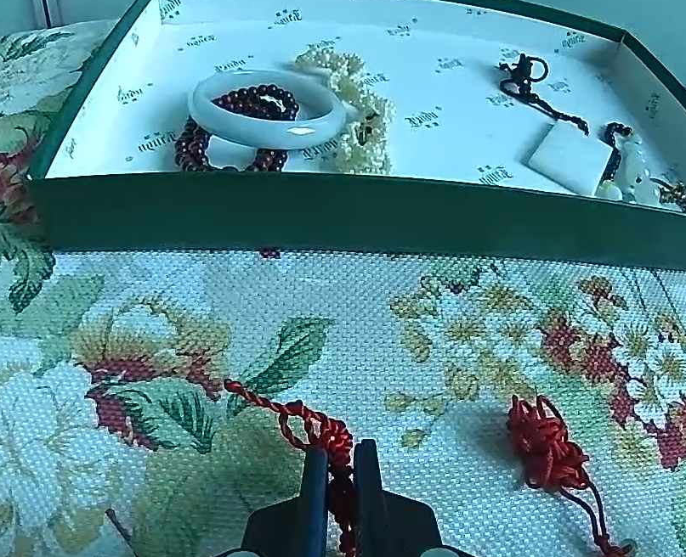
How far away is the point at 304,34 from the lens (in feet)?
0.98

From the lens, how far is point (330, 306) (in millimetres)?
171

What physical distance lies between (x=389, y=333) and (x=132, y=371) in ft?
0.27

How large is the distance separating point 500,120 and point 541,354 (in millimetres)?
143

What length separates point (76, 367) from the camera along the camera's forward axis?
0.481 ft

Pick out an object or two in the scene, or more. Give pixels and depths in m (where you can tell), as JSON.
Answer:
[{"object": "green tray", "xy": [405, 227], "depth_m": 0.177}, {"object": "red cord charm", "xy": [328, 444]}]

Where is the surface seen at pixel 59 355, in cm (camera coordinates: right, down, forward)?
(-9.1, 2.3, 14.8)

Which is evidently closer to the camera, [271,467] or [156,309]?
[271,467]

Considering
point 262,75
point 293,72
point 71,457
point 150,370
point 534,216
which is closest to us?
point 71,457

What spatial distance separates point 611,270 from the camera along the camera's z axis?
0.655 feet

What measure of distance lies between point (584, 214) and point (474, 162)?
0.07 metres

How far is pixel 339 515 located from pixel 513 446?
61 millimetres

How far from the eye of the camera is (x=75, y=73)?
26.2 centimetres

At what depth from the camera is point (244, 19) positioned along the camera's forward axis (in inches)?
11.98

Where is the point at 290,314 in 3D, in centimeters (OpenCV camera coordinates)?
(-1.7, 1.2, 16.8)

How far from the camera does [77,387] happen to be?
0.14 metres

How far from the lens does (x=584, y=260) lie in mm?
196
